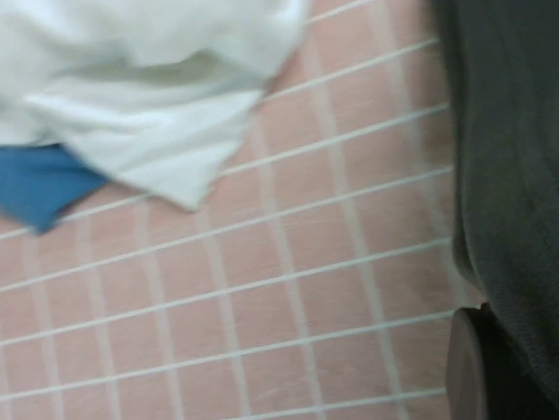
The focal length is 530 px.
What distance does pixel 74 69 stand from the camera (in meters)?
0.332

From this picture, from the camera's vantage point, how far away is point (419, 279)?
0.302 m

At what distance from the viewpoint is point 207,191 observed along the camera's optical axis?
1.151 feet

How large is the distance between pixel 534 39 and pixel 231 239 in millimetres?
211

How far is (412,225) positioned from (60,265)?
252mm

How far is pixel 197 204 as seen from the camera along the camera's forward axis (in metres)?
0.351

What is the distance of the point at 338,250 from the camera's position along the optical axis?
1.051ft

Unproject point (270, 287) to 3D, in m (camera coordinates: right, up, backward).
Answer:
(-0.006, -0.048, -0.334)

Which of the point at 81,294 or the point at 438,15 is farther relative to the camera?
the point at 81,294

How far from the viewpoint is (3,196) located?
1.295ft

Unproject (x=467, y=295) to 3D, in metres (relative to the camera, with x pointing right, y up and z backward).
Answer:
(0.104, -0.047, -0.293)

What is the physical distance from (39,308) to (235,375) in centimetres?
16.0

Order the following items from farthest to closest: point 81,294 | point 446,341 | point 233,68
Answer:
point 81,294 > point 233,68 > point 446,341

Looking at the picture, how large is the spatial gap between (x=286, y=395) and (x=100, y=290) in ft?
0.495

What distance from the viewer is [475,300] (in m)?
0.291

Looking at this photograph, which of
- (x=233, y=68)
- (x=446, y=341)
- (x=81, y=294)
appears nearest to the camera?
(x=446, y=341)

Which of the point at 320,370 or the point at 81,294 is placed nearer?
the point at 320,370

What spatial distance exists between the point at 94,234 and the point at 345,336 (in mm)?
193

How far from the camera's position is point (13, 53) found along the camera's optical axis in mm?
320

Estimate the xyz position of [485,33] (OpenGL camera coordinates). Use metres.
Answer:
(0.114, 0.098, -0.295)

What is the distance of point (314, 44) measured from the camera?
33.7 cm

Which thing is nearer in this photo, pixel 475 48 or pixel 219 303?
pixel 475 48

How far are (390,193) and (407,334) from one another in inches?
3.23
